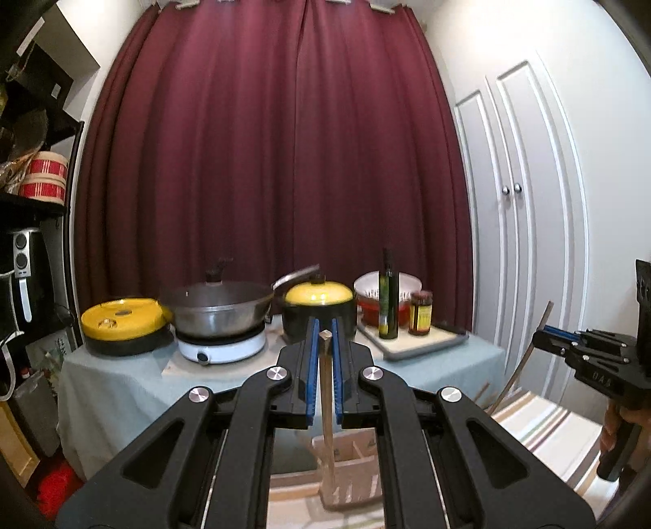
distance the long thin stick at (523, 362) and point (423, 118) 111.1 centimeters
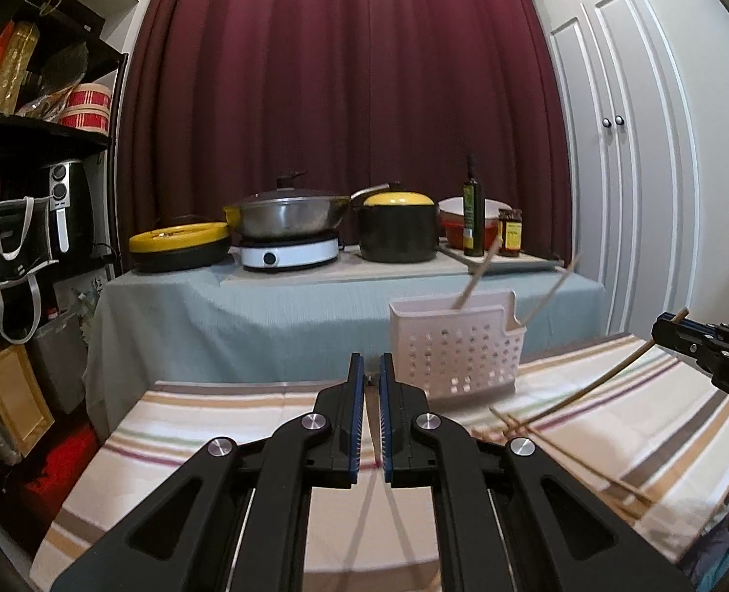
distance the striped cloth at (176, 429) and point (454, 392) 39.1 centimeters
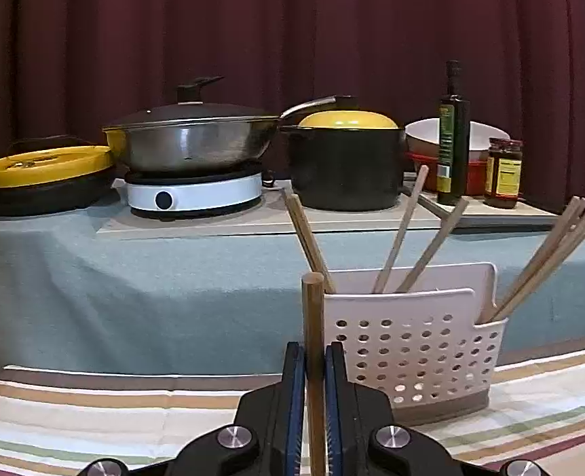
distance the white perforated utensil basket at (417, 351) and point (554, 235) 16.2 centimeters
